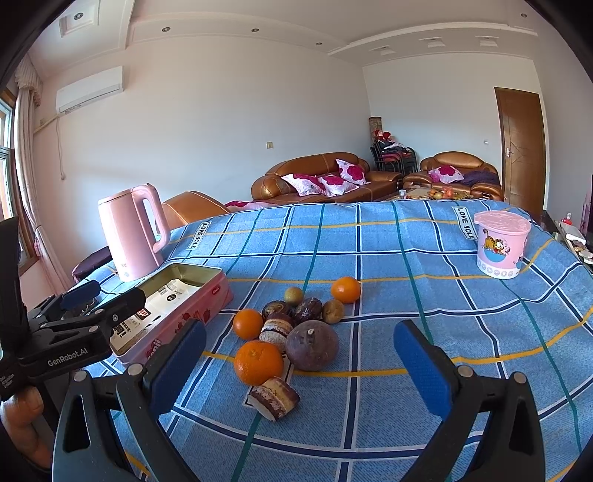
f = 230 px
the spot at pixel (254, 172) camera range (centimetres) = 266.3
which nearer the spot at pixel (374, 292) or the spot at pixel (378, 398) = spot at pixel (378, 398)
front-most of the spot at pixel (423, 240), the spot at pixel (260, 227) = spot at pixel (423, 240)
